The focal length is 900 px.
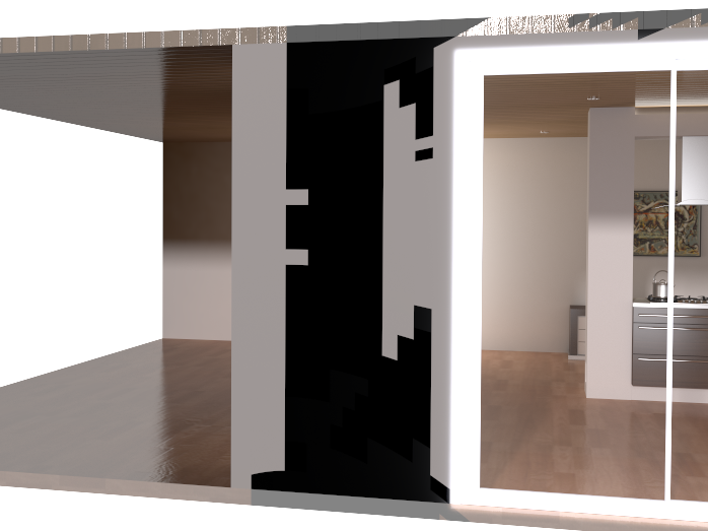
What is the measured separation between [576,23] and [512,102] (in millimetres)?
2962

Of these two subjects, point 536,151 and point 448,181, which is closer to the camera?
point 448,181

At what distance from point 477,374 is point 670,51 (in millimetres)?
2094

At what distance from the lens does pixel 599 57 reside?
16.4 ft

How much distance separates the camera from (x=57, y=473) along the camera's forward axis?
5.83 m

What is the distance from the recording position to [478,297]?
5.21m

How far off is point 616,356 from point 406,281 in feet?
12.6

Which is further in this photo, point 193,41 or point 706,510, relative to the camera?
point 193,41

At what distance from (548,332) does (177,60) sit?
22.6 feet

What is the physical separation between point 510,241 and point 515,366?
6.07ft

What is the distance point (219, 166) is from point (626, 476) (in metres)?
7.78

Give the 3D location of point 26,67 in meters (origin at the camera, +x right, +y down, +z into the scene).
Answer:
(-2.30, -1.39, 6.28)

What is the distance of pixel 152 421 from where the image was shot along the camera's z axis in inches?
289

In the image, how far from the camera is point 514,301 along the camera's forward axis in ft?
37.5

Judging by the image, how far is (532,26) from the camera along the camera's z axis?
198 inches

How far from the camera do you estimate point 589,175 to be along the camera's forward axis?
834 cm

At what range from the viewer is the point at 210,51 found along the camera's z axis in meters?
5.63

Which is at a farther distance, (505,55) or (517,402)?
(517,402)

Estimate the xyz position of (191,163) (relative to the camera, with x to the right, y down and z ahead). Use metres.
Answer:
(-2.23, -1.39, 12.28)

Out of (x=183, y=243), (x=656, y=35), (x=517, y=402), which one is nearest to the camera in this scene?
(x=656, y=35)

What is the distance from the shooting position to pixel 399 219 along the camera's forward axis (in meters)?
5.25

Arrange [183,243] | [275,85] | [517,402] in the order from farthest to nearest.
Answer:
[183,243]
[517,402]
[275,85]

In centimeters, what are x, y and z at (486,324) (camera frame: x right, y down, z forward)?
(169, 75, 1153)
